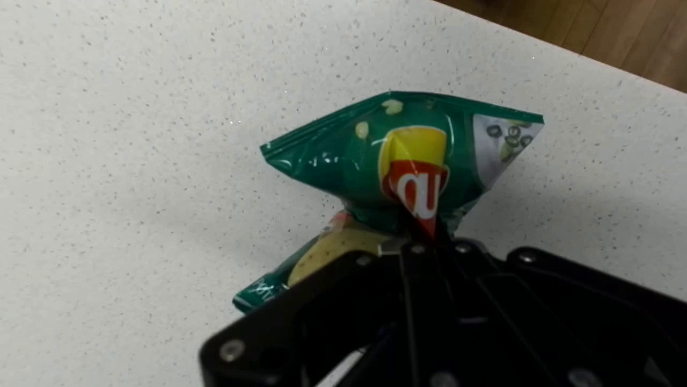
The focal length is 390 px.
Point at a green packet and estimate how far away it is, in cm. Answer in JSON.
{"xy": [411, 152], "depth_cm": 14.9}
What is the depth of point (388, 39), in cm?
29.5
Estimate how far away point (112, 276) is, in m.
0.380
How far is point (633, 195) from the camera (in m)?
0.319
